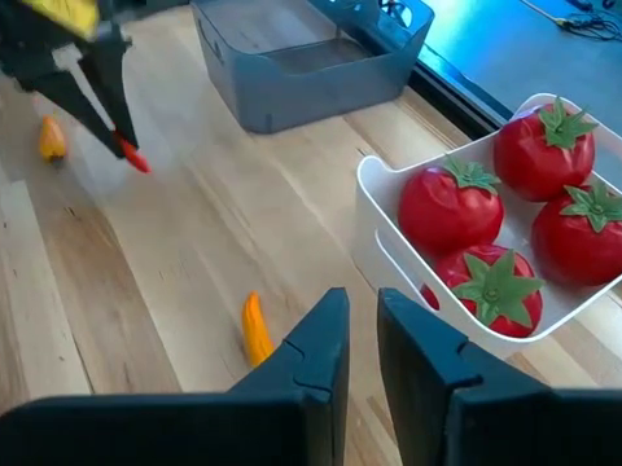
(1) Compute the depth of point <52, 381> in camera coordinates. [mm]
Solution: Roughly 241 mm from the viewpoint.
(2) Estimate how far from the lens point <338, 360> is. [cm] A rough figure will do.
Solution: Roughly 7 cm.
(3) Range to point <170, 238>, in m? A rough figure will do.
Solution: About 0.31 m.
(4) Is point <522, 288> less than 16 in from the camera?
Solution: yes
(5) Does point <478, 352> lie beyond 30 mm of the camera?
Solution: yes
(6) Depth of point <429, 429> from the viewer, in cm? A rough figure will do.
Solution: Point <429, 429> sits about 7 cm away.
